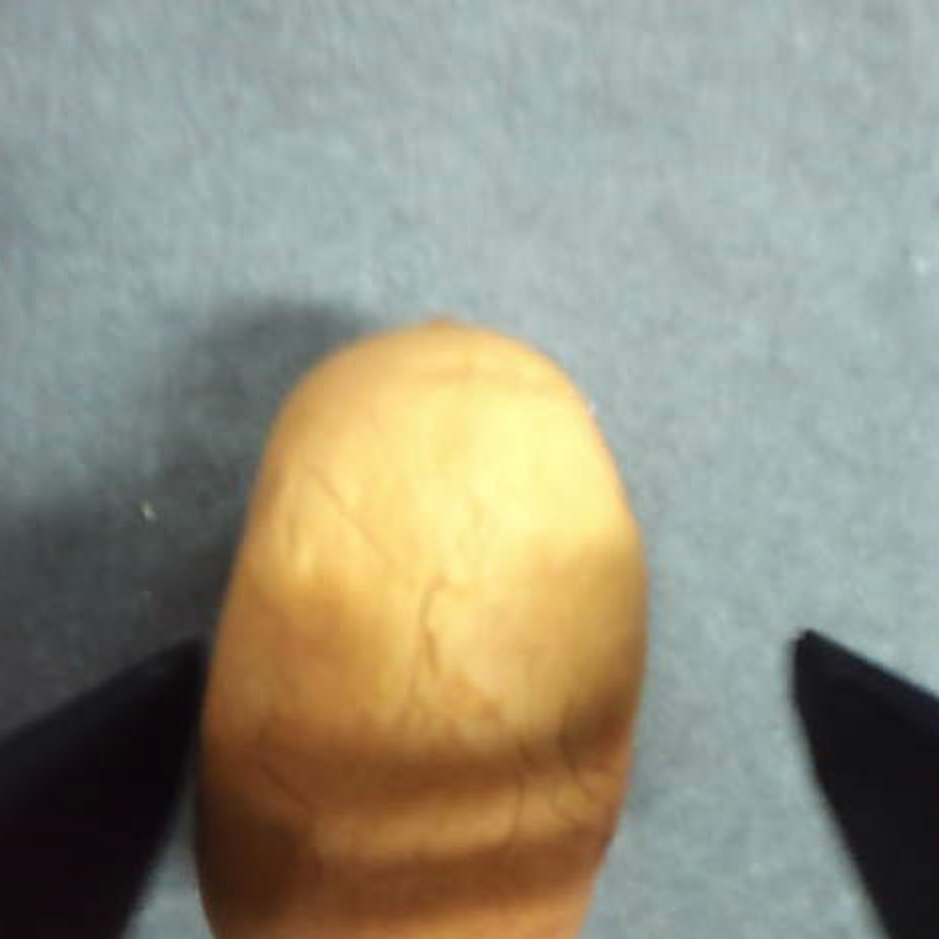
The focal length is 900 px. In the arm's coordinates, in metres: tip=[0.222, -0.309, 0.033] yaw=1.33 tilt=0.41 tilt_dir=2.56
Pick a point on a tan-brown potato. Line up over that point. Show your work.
Tan-brown potato: at (428, 660)
Spot straight below the gripper: (498, 664)
Offset right in the picture ≈ -0.012 m
Offset up in the picture ≈ 0.006 m
Picture right, in the arm's axes = (cos(yaw), sin(yaw)) = (cos(1.33), sin(1.33)) = (0.238, 0.971)
Picture up, in the arm's axes = (-sin(yaw), cos(yaw)) = (-0.971, 0.238)
Move = offset right × picture right + offset up × picture up = -0.012 × (0.238, 0.971) + 0.006 × (-0.971, 0.238) = (-0.009, -0.010) m
Goal = tip + move = (0.222, -0.309) + (-0.009, -0.010) = (0.213, -0.319) m
Length of the move = √((-0.009)² + (-0.010)²) = 0.013 m
Already lined up (within 0.02 m)? 0.013 < 0.02, so yes
